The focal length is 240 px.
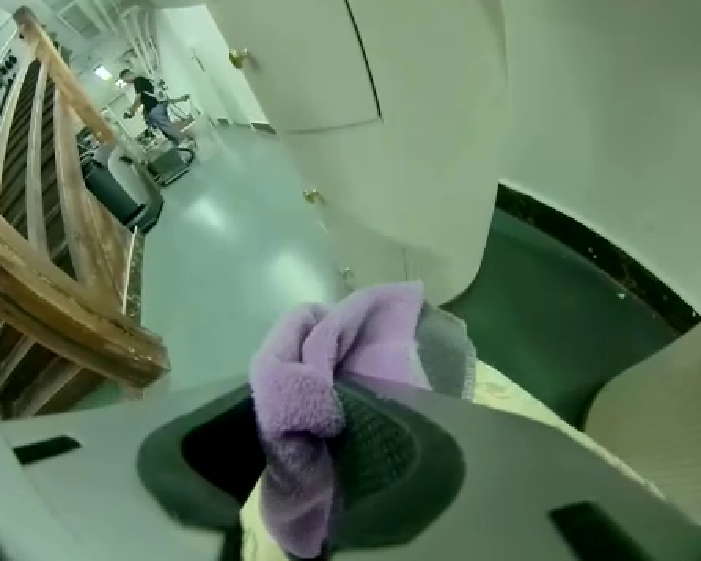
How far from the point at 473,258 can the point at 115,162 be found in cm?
215.8

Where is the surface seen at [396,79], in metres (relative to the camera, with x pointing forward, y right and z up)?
(0.186, 0.053, 0.191)

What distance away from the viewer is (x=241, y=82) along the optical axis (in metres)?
1.452

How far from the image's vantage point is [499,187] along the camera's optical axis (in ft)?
2.174

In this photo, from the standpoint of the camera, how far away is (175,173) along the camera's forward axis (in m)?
1.843

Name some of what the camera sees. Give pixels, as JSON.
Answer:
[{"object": "cloth", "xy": [322, 387]}]

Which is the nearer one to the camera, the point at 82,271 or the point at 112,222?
the point at 82,271

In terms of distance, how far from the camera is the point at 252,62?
0.188 m

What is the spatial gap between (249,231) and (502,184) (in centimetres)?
101.6

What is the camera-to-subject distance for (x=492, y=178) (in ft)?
1.112

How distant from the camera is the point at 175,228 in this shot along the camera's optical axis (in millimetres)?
1253

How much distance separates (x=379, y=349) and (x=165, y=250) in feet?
4.926

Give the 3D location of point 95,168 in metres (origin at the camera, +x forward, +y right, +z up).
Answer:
(0.893, -1.631, 0.710)

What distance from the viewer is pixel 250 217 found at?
1094 mm

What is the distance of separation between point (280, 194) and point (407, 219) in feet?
3.228

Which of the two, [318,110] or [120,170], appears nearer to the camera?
[318,110]

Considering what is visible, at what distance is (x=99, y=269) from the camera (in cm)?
71.1

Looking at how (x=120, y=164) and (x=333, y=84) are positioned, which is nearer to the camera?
(x=333, y=84)
